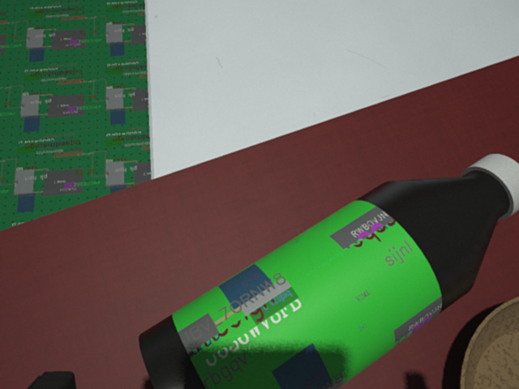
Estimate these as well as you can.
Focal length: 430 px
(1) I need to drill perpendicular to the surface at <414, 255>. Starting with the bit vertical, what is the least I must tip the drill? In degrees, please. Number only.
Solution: 8
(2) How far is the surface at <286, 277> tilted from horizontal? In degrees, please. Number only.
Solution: 30
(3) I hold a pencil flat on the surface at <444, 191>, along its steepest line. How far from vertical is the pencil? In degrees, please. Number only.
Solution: 55
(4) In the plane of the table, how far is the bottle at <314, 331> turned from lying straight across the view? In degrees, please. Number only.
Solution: 32
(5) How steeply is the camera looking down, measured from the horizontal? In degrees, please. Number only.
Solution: 69
